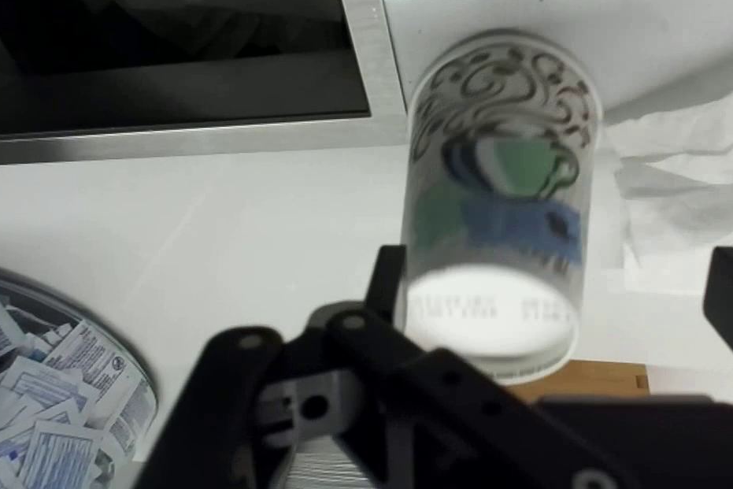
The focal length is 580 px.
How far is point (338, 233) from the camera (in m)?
0.331
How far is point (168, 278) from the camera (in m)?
0.378
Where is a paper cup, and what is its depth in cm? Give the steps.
Location: (504, 108)
Edges: (407, 197), (587, 215)
Size in pixels = sqrt((587 - 407)^2 + (215 - 197)^2) = 181 px
True size ≈ 6.6 cm
Distance = focal length * true size / size in pixels = 580 * 6.6 / 181 = 21.1 cm
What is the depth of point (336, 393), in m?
0.114
